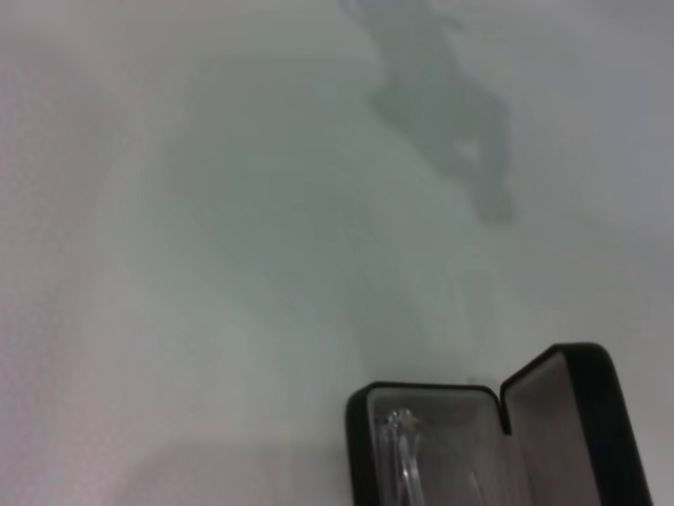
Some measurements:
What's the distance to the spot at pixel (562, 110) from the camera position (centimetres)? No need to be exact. Around 41 centimetres.
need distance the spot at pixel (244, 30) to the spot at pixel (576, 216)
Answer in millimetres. Looks like 210 millimetres.
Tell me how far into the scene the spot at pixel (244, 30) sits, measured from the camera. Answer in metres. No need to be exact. The spot at pixel (244, 30) sits about 0.31 metres away.
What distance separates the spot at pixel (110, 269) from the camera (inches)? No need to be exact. It's about 9 inches away.
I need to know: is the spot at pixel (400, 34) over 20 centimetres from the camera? yes
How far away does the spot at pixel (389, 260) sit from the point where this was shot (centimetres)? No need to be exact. Roughly 30 centimetres.
